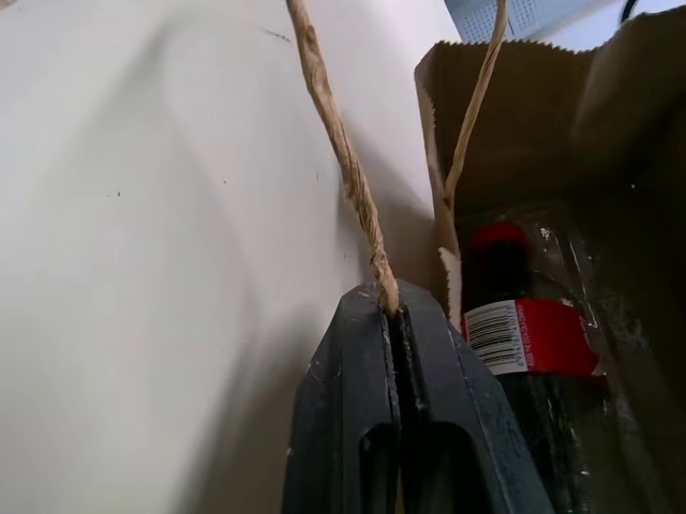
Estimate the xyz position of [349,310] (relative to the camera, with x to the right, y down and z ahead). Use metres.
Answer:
(0.002, 0.010, 0.076)

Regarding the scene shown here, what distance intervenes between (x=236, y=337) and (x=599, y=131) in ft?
0.568

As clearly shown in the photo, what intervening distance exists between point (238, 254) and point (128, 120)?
42 mm

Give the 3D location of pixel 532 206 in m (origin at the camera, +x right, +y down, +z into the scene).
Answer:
(0.095, -0.025, 0.205)

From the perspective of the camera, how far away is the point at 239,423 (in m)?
0.093

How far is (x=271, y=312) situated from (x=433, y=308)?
5.2cm

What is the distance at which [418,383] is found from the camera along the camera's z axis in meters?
0.062

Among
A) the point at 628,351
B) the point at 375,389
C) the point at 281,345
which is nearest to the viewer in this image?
the point at 375,389

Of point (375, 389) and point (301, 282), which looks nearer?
point (375, 389)

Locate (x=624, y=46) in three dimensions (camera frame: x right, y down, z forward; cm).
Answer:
(10.6, -7.8, 15.4)

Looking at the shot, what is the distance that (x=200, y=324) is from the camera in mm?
95

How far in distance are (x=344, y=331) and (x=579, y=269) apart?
0.522ft

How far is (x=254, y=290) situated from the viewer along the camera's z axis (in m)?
0.111

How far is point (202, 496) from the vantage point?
0.081 metres

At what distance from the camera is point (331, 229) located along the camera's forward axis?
0.494ft

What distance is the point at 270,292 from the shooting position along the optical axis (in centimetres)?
11.6

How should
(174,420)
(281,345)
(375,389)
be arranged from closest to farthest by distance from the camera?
1. (375,389)
2. (174,420)
3. (281,345)

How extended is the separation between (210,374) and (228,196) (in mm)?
50

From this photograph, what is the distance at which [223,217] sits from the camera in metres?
0.113

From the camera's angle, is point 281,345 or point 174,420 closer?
point 174,420

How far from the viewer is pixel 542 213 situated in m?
0.203

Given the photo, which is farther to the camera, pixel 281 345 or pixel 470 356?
pixel 281 345

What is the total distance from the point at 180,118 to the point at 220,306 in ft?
0.174
